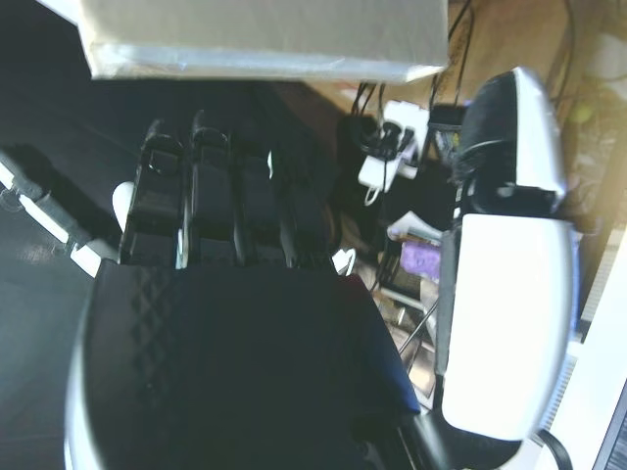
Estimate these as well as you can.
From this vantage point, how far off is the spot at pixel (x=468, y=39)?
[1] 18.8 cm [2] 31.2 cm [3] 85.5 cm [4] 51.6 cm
4
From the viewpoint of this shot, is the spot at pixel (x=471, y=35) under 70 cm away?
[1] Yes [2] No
1
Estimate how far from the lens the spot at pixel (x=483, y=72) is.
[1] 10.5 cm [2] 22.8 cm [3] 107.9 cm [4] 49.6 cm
4
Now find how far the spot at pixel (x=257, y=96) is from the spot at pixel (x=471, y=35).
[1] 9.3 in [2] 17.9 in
2
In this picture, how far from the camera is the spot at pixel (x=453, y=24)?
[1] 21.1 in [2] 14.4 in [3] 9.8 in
1
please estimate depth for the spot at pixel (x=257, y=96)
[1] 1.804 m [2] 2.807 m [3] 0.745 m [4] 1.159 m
3
